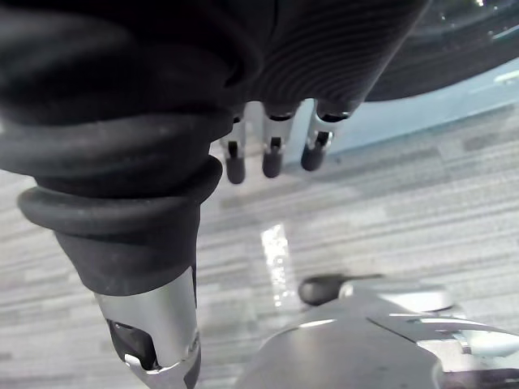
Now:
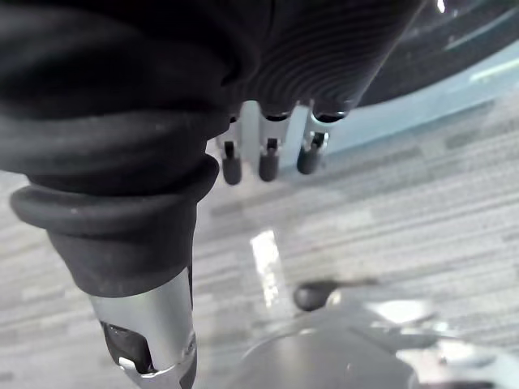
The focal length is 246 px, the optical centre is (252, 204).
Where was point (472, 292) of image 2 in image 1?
[484, 295]
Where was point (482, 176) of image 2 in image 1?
[499, 179]
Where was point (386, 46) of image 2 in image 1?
on the gripper
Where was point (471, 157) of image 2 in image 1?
[489, 160]
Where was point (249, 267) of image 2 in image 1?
[258, 258]
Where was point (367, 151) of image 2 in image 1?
[384, 148]
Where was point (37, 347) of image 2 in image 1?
[38, 329]
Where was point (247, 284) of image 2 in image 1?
[255, 276]
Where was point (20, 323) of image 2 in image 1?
[22, 305]
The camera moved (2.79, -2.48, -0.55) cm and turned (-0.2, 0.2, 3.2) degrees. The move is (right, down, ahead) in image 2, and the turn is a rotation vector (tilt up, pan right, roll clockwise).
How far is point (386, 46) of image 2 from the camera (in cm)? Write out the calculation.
Same point in image 1: it moves with the camera, so can't triangulate
Estimated depth ~ 6.6 cm
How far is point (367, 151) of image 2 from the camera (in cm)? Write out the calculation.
Same point in image 1: (384, 148)
Lens distortion: small
Corrected for the turn = (384, 148) rotated by (0.2, -0.2, -3.2) degrees = (380, 140)
Shift in x = 380 - 367 = 13 px
Pixels from centre = 380 - 252 = 128 px
Depth = (focal length * move right - pixels from centre * move ahead) / shift = (246 * 2.79 - 128 * (-0.55)) / 13 = (686.34 - (-70.4)) / 13 = 756.74 / 13 = 58.2 cm
